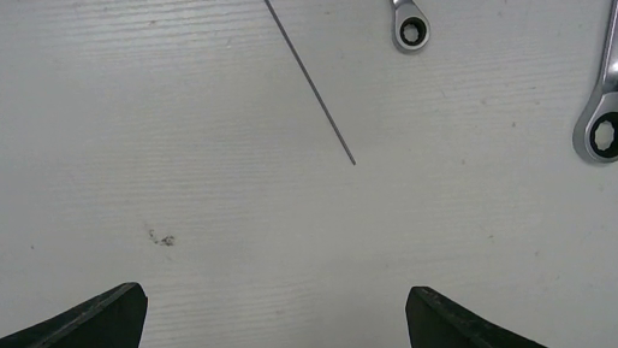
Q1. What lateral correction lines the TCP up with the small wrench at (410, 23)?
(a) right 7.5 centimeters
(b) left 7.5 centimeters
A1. a

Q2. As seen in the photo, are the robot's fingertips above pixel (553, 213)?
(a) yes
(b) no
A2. b

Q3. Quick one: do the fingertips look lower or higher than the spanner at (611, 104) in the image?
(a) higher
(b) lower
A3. b

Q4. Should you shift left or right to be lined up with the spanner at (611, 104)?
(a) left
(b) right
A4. b

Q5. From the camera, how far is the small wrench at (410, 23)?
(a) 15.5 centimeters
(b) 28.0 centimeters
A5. b

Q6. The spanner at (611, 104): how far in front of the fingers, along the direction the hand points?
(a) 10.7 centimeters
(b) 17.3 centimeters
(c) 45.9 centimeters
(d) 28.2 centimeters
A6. b

